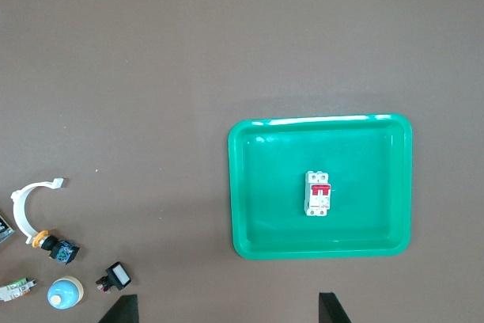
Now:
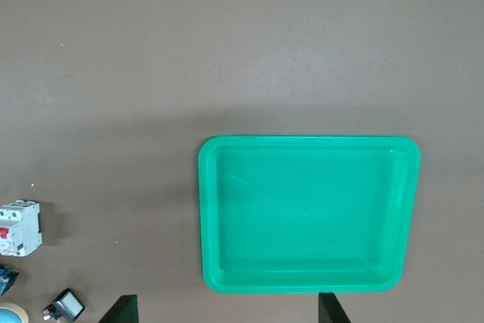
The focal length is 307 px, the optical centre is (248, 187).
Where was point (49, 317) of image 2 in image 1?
[102, 286]
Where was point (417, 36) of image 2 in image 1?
[397, 37]
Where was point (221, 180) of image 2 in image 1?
[247, 160]
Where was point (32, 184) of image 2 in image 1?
[96, 170]
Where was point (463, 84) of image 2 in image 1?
[440, 70]
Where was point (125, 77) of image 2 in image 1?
[172, 81]
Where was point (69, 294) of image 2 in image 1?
[119, 266]
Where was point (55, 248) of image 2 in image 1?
[110, 225]
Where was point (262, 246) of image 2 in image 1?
[284, 218]
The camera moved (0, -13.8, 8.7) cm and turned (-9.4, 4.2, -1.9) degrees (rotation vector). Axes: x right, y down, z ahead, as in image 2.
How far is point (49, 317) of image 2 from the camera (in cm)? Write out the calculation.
Same point in image 1: (102, 286)
Lens distortion: small
Without the rotation = (102, 286) rotated by (9.4, -4.2, 1.9) degrees = (77, 230)
Parallax in y = 230 − 317 = -87 px
Pixels from centre = 230 − 187 = 43 px
Depth = (focal length × move down − pixels from centre × move ahead) ÷ parallax = (307 × (-13.8) − 43 × 8.7) ÷ (-87) = (-4236.6 − 374.1) ÷ (-87) = -4610.7 ÷ (-87) = 53.0 cm
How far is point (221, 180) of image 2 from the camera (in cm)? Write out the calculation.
Same point in image 1: (247, 160)
Lens distortion: small
Without the rotation = (247, 160) rotated by (9.4, -4.2, 1.9) degrees = (226, 107)
Parallax in y = 107 − 180 = -73 px
Pixels from centre = 107 − 187 = -80 px
Depth = (focal length × move down − pixels from centre × move ahead) ÷ parallax = (307 × (-13.8) − (-80) × 8.7) ÷ (-73) = (-4236.6 − (-696)) ÷ (-73) = -3540.6 ÷ (-73) = 48.5 cm
